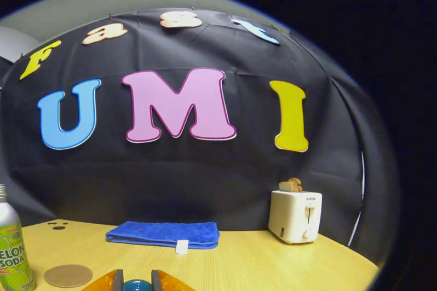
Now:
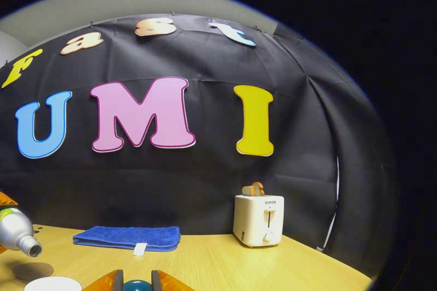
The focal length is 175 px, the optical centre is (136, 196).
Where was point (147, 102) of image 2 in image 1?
[184, 92]
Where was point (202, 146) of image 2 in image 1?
[241, 140]
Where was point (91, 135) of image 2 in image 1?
[125, 125]
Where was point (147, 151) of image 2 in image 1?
[185, 143]
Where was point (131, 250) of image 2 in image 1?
[172, 248]
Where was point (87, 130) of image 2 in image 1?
[120, 119]
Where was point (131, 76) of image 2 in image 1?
[164, 65]
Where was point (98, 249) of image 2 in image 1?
[135, 247]
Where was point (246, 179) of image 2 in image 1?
[283, 175]
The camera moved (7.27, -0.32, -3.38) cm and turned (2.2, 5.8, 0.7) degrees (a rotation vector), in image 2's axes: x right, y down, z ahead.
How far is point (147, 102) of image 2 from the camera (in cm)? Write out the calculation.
In image 1: (184, 92)
Lens distortion: too large to triangulate
Depth ≈ 57.0 cm
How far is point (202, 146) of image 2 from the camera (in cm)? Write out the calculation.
In image 1: (241, 140)
Lens distortion: too large to triangulate
Depth ≈ 56.4 cm
